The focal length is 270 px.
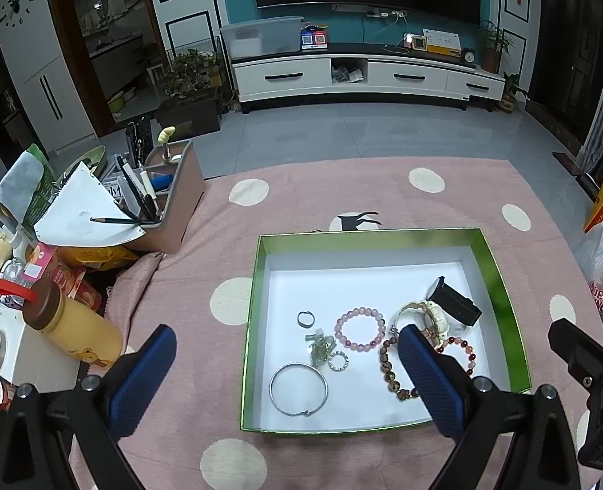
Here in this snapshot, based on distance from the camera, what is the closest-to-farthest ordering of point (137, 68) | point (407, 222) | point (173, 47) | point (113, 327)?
point (113, 327) < point (407, 222) < point (173, 47) < point (137, 68)

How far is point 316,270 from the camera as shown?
35.2 cm

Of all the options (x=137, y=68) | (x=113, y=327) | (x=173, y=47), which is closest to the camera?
(x=113, y=327)

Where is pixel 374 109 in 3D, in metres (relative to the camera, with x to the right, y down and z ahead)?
(0.496, -0.895, 1.607)

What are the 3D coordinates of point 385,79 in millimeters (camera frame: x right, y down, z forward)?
(563, -1083, 1494)

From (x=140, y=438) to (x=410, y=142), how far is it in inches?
62.76

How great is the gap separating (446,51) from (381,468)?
237.1 cm

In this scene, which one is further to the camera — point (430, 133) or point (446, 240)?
point (430, 133)

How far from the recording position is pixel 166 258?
38.2cm

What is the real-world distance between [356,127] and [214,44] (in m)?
1.157

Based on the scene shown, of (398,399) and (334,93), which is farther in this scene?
(334,93)

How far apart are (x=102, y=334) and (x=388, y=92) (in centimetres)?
193.1

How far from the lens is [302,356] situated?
0.283 metres

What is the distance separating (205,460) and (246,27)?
5.916 ft

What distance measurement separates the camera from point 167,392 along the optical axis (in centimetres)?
25.8

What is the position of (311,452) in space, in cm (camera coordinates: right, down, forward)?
(1.3, 20.9, 21.7)

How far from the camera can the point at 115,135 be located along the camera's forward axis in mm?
1819

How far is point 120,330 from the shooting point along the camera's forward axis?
301 mm

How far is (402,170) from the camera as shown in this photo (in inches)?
18.80

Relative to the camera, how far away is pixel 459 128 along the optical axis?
58.00 inches

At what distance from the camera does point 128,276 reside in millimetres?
337

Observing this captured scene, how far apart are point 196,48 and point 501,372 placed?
2169mm
